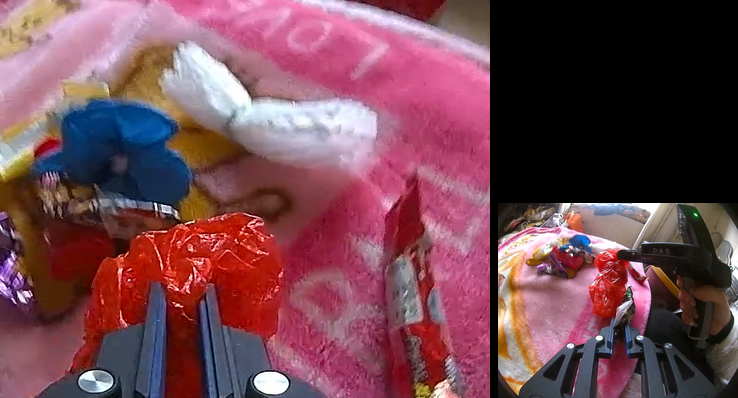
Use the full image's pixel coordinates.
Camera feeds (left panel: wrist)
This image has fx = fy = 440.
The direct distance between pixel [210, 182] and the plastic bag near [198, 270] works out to 10.9 cm.
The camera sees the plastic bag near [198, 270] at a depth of 12.6 cm.
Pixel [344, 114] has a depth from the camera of 18.8 cm.
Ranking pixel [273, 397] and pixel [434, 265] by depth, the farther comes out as pixel [434, 265].
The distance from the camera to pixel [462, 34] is 110.6 cm.
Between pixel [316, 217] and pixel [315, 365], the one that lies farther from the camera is pixel [316, 217].
